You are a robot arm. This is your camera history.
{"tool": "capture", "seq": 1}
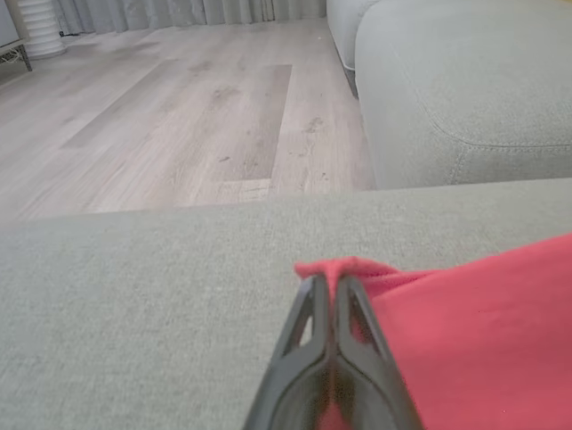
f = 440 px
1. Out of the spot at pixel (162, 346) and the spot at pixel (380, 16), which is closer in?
spot at pixel (162, 346)
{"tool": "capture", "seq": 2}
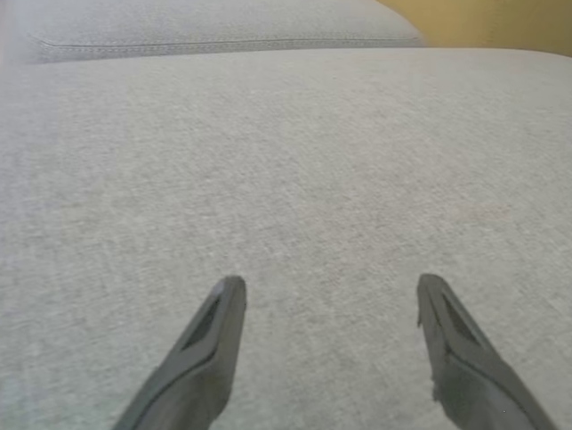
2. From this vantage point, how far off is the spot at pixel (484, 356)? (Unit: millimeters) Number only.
74
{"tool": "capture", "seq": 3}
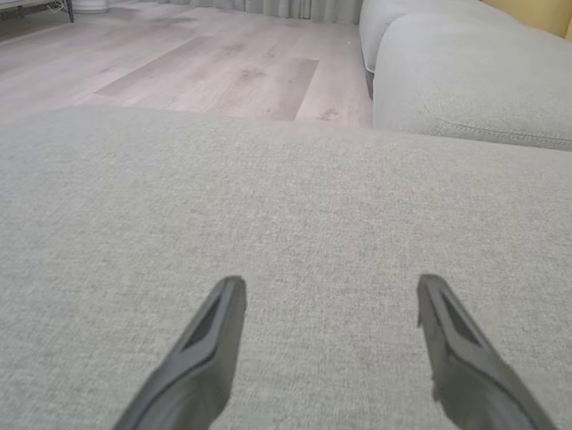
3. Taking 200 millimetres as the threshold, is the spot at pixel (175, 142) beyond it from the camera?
yep
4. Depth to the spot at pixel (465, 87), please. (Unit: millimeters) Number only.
660
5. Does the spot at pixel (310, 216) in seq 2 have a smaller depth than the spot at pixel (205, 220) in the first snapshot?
yep
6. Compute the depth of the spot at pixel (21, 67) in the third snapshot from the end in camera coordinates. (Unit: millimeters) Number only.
2657
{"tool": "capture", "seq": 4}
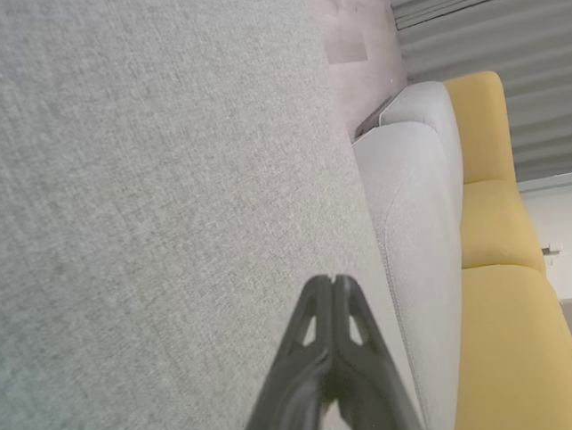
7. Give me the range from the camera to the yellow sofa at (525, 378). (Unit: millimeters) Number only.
1018
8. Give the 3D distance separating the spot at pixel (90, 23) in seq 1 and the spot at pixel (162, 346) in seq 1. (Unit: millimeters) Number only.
3843
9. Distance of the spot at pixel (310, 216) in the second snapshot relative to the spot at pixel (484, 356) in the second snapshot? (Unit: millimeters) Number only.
104
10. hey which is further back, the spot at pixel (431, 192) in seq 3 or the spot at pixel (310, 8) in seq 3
spot at pixel (310, 8) in seq 3
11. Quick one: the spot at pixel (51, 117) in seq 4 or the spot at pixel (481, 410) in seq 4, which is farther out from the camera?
spot at pixel (481, 410) in seq 4
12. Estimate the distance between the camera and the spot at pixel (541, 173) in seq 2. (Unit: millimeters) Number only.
219
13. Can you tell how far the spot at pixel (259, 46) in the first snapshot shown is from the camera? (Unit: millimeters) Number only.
2605
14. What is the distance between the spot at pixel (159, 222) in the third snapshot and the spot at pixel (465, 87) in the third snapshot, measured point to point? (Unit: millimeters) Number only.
569
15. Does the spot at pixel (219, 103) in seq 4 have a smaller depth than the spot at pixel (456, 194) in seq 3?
yep
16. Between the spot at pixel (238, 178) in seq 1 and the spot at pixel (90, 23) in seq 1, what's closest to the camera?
spot at pixel (238, 178) in seq 1
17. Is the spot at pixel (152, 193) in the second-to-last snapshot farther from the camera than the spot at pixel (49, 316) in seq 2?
yep
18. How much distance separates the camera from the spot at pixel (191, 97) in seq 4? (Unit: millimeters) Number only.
182
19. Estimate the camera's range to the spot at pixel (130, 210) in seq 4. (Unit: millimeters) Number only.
145
